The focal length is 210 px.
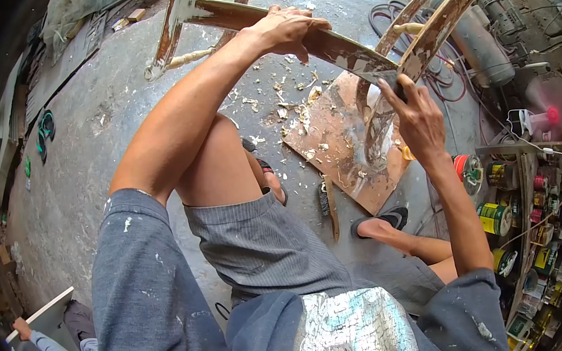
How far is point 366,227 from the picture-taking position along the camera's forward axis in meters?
0.681

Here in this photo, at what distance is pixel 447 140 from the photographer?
2.610ft

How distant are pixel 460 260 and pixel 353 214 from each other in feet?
1.698

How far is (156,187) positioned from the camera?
0.167m

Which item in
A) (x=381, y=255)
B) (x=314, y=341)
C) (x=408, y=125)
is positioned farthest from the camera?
(x=381, y=255)

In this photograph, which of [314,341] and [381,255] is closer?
[314,341]

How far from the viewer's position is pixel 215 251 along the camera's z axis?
27.9 cm

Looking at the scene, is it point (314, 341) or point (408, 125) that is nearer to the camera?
point (314, 341)

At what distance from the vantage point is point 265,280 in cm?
30.1

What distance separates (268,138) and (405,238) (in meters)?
0.551

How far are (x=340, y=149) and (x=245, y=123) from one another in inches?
13.45

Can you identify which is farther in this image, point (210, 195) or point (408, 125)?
point (408, 125)

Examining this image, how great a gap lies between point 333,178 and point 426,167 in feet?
1.412

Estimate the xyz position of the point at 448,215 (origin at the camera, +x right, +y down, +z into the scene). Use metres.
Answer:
(0.271, 0.061, 0.263)

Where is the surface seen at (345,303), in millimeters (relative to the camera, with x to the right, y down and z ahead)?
(100, 203, 284)

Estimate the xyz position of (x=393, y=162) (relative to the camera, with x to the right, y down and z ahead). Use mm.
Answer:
(431, -57, 741)

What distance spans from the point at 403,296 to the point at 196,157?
48.7cm

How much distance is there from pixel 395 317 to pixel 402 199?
2.240 ft

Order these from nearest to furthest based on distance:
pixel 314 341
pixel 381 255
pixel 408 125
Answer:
pixel 314 341 < pixel 408 125 < pixel 381 255

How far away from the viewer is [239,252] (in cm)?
28.0

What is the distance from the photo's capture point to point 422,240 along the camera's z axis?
0.491 metres

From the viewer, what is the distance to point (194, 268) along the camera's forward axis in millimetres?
710

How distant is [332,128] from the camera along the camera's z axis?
0.718m
